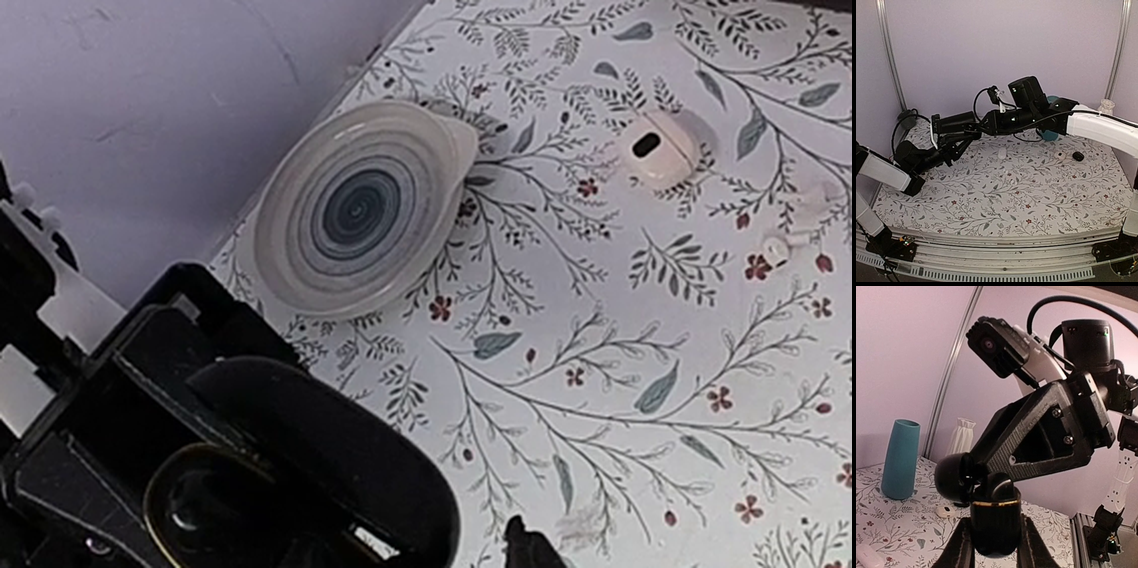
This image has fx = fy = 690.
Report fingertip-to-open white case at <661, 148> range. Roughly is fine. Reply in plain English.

Looks like 35 cm.

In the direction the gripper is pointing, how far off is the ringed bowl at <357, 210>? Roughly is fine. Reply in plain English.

Something like 42 cm.

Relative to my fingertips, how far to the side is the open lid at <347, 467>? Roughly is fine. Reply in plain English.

It's 1 cm left.

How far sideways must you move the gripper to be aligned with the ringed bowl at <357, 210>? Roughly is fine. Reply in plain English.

4 cm left or so.

